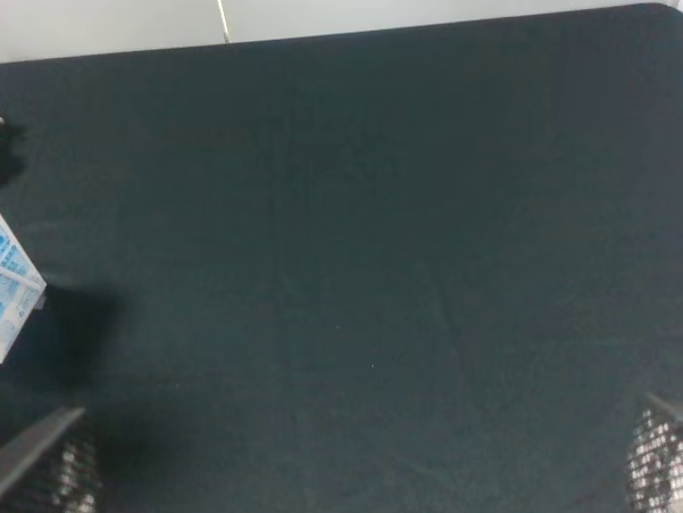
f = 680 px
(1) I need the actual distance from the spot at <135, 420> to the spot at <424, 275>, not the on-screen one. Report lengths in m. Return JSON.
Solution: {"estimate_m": 0.197}
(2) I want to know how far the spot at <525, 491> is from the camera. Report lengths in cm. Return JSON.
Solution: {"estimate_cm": 34.8}
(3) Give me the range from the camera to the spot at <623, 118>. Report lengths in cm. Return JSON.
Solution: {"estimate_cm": 53.5}
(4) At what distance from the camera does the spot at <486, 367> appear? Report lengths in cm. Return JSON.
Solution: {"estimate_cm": 39.6}
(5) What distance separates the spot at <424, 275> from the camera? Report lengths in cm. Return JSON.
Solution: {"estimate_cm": 44.4}
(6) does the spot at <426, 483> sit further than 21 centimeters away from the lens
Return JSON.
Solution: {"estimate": true}
